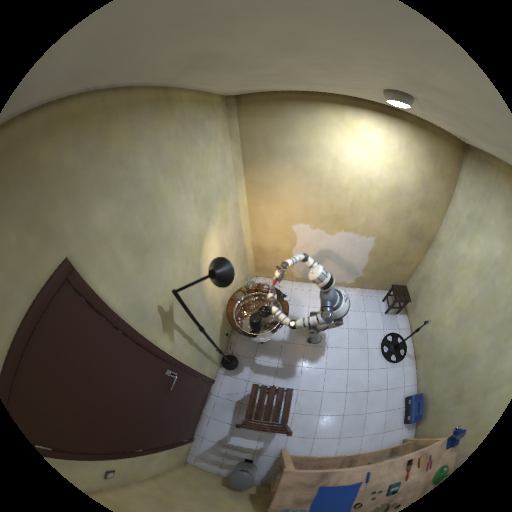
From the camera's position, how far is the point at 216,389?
1.650m

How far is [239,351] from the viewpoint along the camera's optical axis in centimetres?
202.5

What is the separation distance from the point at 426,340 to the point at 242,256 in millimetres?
2905

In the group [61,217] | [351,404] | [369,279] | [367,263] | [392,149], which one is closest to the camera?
[61,217]

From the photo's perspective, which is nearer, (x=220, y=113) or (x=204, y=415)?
(x=220, y=113)

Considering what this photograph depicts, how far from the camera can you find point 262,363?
6.193 ft

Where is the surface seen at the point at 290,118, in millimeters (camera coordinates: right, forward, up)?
(325, 1290, 1296)

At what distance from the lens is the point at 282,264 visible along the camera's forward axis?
1.514 m

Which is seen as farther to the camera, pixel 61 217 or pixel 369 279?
pixel 369 279

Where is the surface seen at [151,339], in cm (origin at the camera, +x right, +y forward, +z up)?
(-60.6, 82.1, -48.4)

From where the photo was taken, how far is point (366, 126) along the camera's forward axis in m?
1.115

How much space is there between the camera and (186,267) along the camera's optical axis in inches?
45.60

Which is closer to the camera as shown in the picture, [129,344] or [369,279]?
[129,344]

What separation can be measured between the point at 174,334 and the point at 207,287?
0.538 m

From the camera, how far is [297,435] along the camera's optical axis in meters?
1.163

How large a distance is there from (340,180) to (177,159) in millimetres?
1540

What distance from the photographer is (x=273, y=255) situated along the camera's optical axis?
8.341 ft

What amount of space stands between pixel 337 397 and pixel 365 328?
1053mm

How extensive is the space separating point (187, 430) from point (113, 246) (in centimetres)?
188.5

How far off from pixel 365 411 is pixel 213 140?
10.577 ft

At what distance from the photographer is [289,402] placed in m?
1.202

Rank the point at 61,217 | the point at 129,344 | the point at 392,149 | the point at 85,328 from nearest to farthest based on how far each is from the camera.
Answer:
1. the point at 61,217
2. the point at 85,328
3. the point at 129,344
4. the point at 392,149

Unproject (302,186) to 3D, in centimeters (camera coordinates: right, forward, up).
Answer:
(50.0, 175.3, 74.7)
